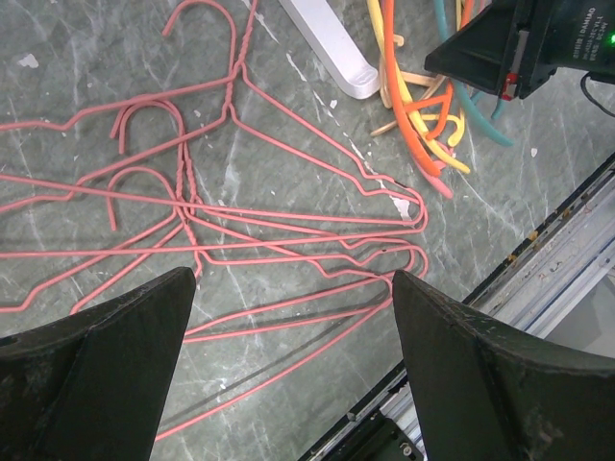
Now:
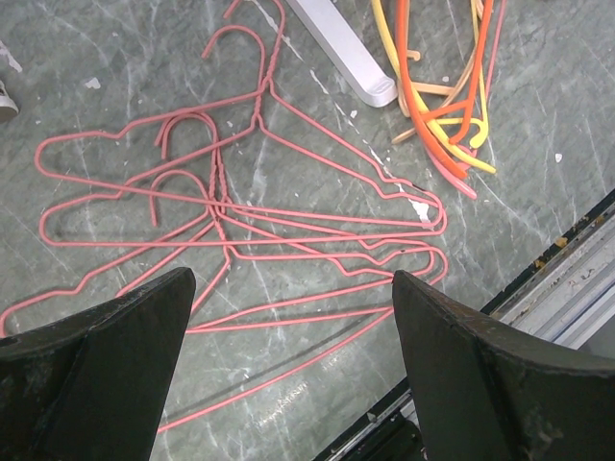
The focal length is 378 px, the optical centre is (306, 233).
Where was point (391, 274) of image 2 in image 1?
[372, 274]
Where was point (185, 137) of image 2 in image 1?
[146, 128]
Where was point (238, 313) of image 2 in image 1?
[212, 322]
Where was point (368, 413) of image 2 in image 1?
[348, 413]
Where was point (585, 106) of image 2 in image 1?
[560, 100]
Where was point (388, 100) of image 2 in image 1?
[371, 92]
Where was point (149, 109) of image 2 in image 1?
[101, 95]
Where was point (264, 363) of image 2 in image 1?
[241, 372]
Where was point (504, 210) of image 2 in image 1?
[482, 206]
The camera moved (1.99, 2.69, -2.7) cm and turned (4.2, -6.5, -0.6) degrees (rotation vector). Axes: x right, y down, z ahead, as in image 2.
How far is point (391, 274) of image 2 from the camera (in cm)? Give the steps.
In image 1: (372, 274)
Lens distortion: small
Without the rotation = (372, 274) rotated by (-4.2, 6.5, 0.6) degrees = (418, 305)
Disparity in y = 305 - 274 = 31 px
Pixels from centre = 305 - 233 = 72 px
Depth = (focal length * move down - pixels from centre * move ahead) / disparity = (378 * 2.69 - 72 * (-2.7)) / 31 = (1016.82 - (-194.4)) / 31 = 1211.22 / 31 = 39.1 cm
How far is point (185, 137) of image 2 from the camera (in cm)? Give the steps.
In image 1: (146, 128)
Lens distortion: small
Without the rotation = (146, 128) rotated by (-4.2, 6.5, 0.6) degrees = (198, 159)
Disparity in y = 159 - 137 = 22 px
Pixels from centre = 159 - 233 = -74 px
Depth = (focal length * move down - pixels from centre * move ahead) / disparity = (378 * 2.69 - (-74) * (-2.7)) / 22 = (1016.82 - 199.8) / 22 = 817.02 / 22 = 37.1 cm
